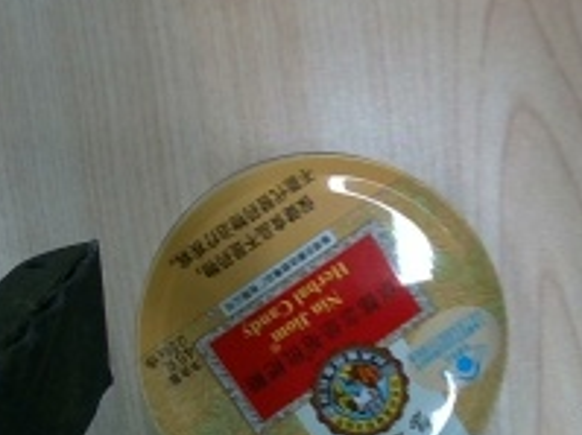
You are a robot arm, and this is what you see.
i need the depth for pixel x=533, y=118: 14.5 centimeters
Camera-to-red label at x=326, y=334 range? 11.9 centimeters
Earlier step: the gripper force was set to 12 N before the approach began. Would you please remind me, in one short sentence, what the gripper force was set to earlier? The gripper force was set to 12 N.
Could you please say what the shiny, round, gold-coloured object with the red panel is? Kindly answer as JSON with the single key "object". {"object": "candy tin"}
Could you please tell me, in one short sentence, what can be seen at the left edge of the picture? It is a dark, blackish-green object with an angular shape, possibly a gripper finger.
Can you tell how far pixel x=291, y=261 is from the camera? 11.9 centimeters
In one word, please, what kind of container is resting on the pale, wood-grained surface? Tin
